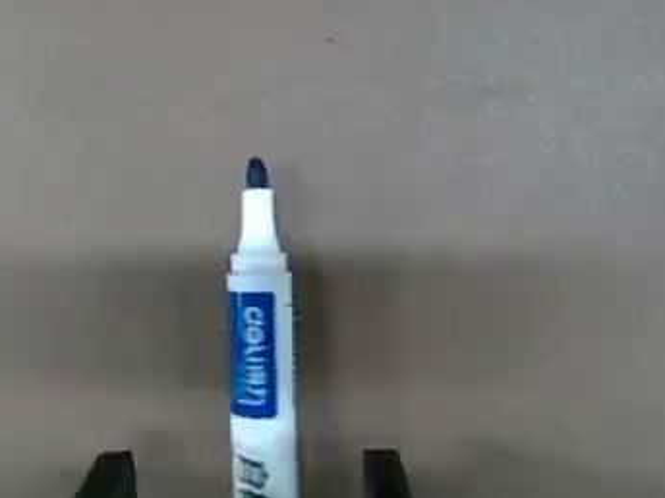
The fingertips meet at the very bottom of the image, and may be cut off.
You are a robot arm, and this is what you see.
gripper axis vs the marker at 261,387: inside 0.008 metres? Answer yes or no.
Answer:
No.
